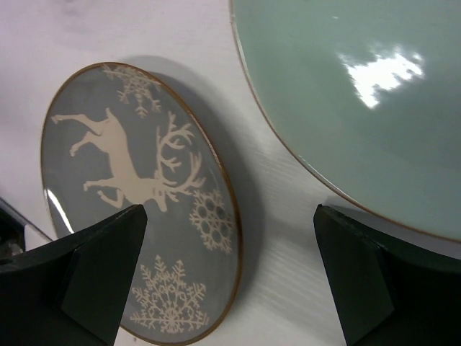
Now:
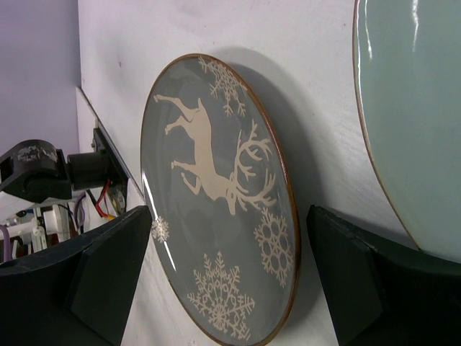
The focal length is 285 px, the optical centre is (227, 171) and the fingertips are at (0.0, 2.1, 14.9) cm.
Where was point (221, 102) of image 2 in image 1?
[133, 106]
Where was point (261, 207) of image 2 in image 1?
[192, 192]
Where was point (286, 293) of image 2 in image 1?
[234, 256]
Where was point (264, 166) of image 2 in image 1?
[188, 152]
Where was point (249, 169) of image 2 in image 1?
[173, 160]
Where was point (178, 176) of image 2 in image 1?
[95, 195]
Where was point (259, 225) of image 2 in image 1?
[193, 209]
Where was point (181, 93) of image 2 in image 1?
[84, 108]
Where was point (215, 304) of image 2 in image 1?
[164, 311]
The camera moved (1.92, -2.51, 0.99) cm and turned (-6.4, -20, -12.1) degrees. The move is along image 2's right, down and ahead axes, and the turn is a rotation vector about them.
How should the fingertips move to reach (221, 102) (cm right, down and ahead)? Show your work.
Match in image 1: (133, 106)
Lens distortion: small
Without the rotation = (133, 106) rotated by (6.4, 20, 12.1) degrees = (252, 67)
Disparity in y = 67 - 102 = -35 px
Pixels from centre = 67 - 171 = -104 px
Depth = (focal length * move down - pixels from centre * move ahead) / disparity = (285 * (-2.51) - (-104) * 0.99) / (-35) = (-715.35 - (-102.96)) / (-35) = -612.39 / (-35) = 17.5 cm
Right of the camera = (x - centre x) * depth / focal length = (221 - 227) * 17.5 / 285 = -0.4 cm
Down from the camera = (y - centre y) * depth / focal length = (102 - 171) * 17.5 / 285 = -4.2 cm
Offset = (right, down, depth) - fingertips = (-0.4, -4.2, 17.5) - (0.0, 2.1, 14.9) = (-0.4, -6.3, 2.6) cm
Between the fingers? no
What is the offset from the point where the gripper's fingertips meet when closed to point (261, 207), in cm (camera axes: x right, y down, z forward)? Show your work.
Match in image 1: (192, 192)
Lens distortion: small
Without the rotation = (192, 192) rotated by (6.4, 20, 12.1) degrees = (292, 163)
Disparity in y = 163 - 207 = -44 px
Pixels from centre = 163 - 171 = -8 px
Depth = (focal length * move down - pixels from centre * move ahead) / disparity = (285 * (-2.51) - (-8) * 0.99) / (-44) = (-715.35 - (-7.92)) / (-44) = -707.43 / (-44) = 16.1 cm
Right of the camera = (x - centre x) * depth / focal length = (261 - 227) * 16.1 / 285 = 1.9 cm
Down from the camera = (y - centre y) * depth / focal length = (207 - 171) * 16.1 / 285 = 2.0 cm
Offset = (right, down, depth) - fingertips = (1.9, 2.0, 16.1) - (0.0, 2.1, 14.9) = (1.9, -0.1, 1.2) cm
Between the fingers? maybe
